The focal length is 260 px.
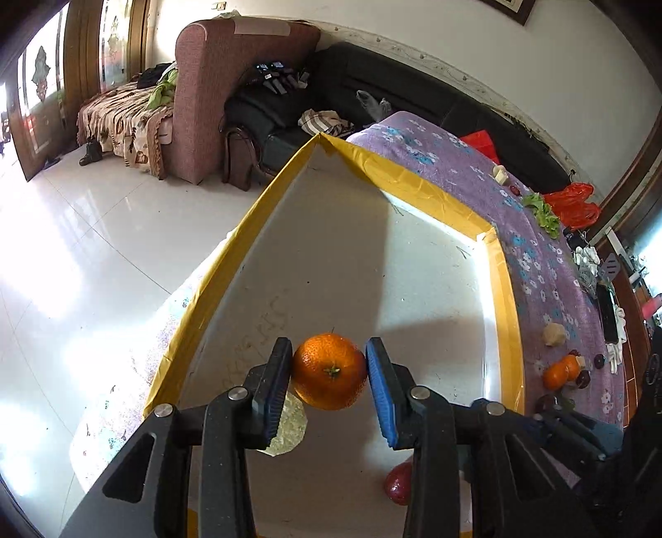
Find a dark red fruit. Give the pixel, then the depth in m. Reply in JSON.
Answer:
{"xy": [399, 482], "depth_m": 0.105}

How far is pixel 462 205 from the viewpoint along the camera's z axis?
0.816 ft

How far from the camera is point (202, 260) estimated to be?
1028 millimetres

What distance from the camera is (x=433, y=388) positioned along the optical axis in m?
0.17

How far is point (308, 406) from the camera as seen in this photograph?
0.443 ft

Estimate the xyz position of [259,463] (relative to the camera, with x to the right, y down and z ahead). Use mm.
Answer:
(-38, 101, 108)

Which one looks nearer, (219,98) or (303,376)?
(303,376)

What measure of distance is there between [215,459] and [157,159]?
155.6cm

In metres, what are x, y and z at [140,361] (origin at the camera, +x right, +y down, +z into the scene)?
(-0.117, 0.052, 0.119)

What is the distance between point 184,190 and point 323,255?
1369 mm

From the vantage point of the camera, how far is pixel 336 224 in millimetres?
218

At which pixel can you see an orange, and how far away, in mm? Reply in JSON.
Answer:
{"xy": [328, 371], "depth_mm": 108}

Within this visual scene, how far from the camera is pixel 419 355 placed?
17.7cm

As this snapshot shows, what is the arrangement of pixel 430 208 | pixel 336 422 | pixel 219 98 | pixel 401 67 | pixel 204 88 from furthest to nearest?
1. pixel 401 67
2. pixel 219 98
3. pixel 204 88
4. pixel 430 208
5. pixel 336 422

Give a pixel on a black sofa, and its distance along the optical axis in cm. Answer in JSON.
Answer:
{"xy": [413, 89], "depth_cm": 107.6}

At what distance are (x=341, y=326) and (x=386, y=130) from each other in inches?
15.52

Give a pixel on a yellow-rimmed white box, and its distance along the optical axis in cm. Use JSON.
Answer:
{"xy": [501, 289], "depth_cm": 21.1}

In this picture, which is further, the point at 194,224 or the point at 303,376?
the point at 194,224

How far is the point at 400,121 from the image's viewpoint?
0.47 meters

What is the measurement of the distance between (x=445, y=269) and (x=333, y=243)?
0.12 m

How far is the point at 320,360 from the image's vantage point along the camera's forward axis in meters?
0.11
